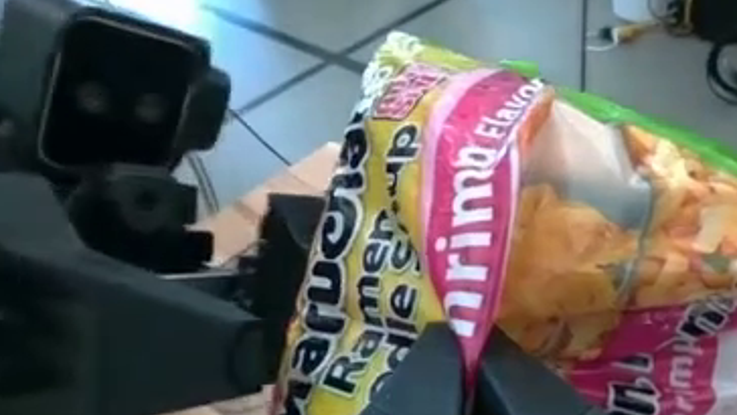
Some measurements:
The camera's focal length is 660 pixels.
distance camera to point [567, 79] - 2438 millimetres
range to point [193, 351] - 123 millimetres
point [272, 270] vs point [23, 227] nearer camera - point [23, 227]
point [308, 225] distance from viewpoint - 211 millimetres
